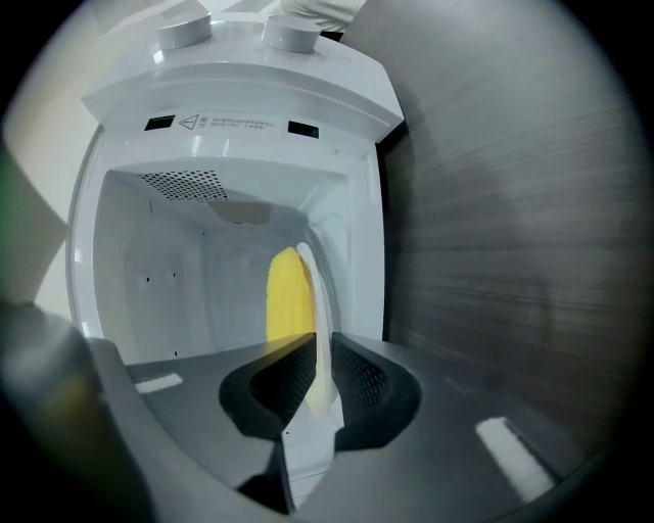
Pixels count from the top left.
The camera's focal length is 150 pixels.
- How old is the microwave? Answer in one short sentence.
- I can't tell its age from the photo.
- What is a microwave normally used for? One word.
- Heating
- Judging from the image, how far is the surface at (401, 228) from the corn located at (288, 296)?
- 10.8 centimeters.
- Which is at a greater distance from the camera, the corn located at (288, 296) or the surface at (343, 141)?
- The corn located at (288, 296).
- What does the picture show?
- A gripper holds a white plate with a yellow, corn-like item in front of an open white microwave.
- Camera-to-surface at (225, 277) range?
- 25.6 centimeters.
